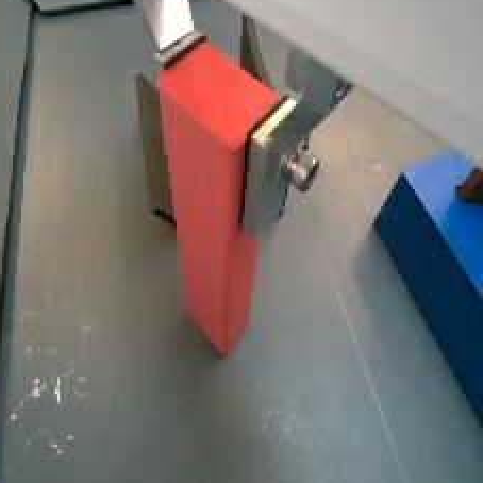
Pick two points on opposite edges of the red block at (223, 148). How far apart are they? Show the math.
True size ≈ 14.6 cm
Opposite edges: (213, 50), (244, 329)
Apparent size = √((244 - 213)² + (329 - 50)²) = 281 px
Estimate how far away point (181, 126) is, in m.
0.130
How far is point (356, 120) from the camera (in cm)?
32.8
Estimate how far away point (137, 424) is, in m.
0.214
